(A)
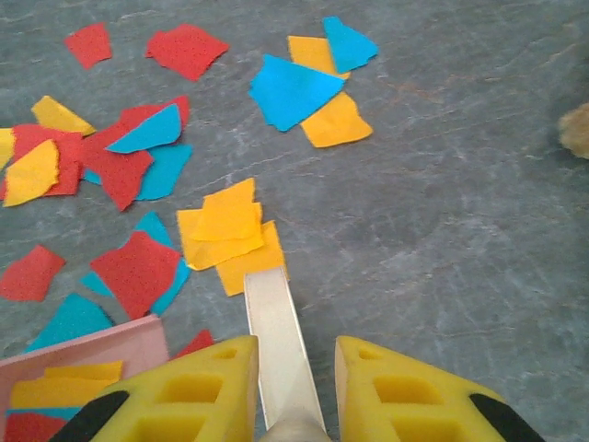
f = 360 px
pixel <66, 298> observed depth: 0.27 meters
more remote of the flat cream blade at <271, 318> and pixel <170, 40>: Pixel <170, 40>
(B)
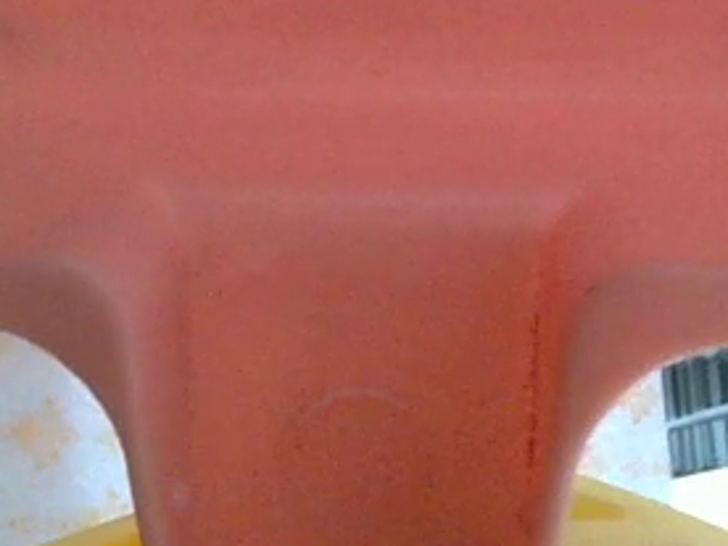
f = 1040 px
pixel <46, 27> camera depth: 0.08 meters
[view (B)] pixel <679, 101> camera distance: 0.08 meters
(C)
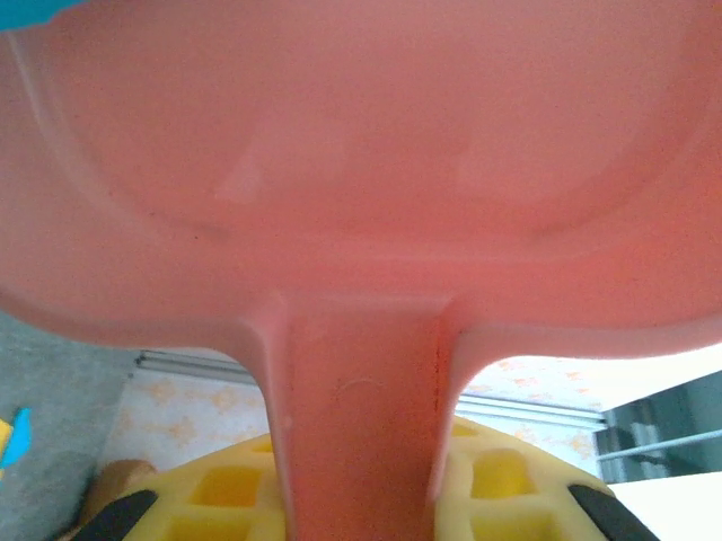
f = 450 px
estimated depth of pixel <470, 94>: 0.08 meters
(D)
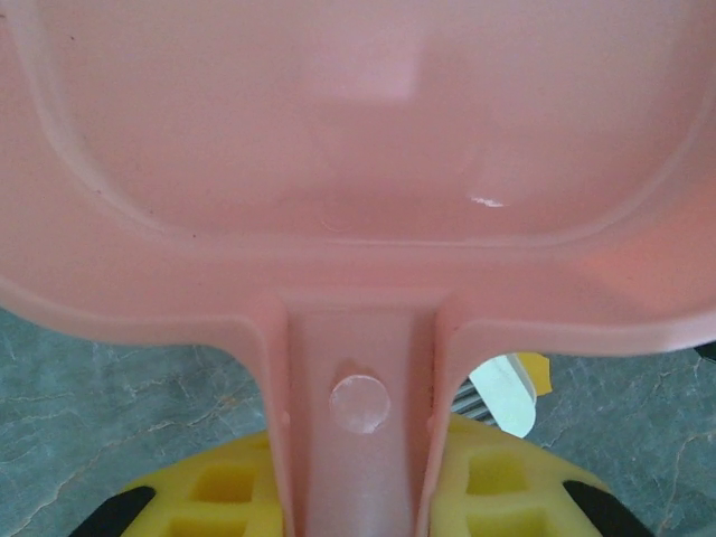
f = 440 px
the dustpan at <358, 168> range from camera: 0.08 meters
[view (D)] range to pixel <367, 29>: 0.07 meters
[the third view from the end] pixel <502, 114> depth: 0.08 meters
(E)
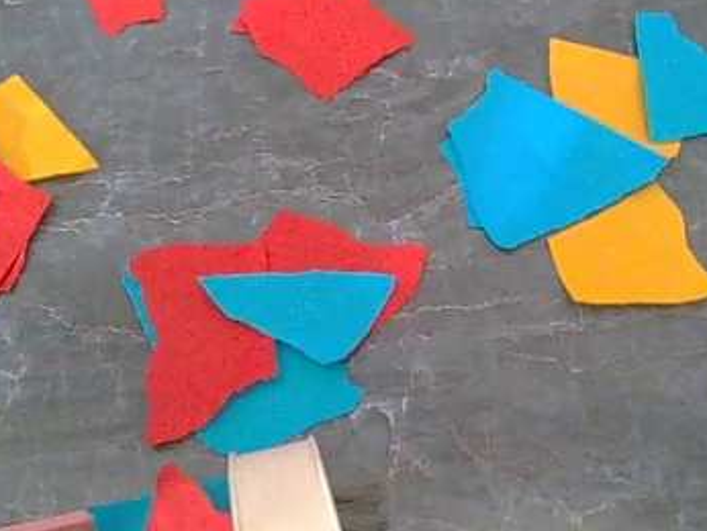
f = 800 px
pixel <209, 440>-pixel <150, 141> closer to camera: Pixel <209, 440>
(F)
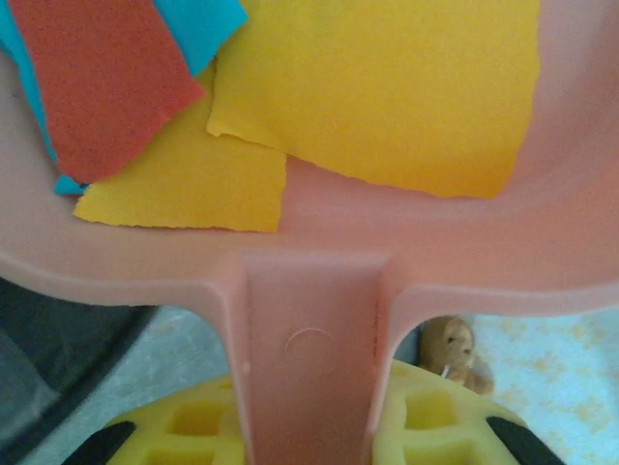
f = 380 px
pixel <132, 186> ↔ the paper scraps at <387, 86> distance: 0.05 meters
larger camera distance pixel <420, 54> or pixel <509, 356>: Pixel <509, 356>
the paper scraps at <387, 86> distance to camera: 0.07 meters
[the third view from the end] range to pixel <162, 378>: 0.28 meters
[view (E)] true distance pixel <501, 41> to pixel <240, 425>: 0.20 meters
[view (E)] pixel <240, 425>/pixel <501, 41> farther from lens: Pixel <501, 41>
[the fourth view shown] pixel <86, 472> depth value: 0.26 meters
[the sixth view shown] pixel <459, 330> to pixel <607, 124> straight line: 0.76 meters
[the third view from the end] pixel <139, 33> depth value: 0.07 meters
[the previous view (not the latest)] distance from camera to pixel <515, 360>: 0.28 meters
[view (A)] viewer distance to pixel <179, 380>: 0.07 meters
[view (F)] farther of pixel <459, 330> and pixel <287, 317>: Pixel <459, 330>
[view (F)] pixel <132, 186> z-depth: 0.07 meters
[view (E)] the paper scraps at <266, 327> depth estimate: 0.28 meters
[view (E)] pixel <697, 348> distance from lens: 0.28 meters
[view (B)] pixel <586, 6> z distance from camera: 0.08 meters
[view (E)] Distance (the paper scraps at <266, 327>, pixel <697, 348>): 0.15 meters
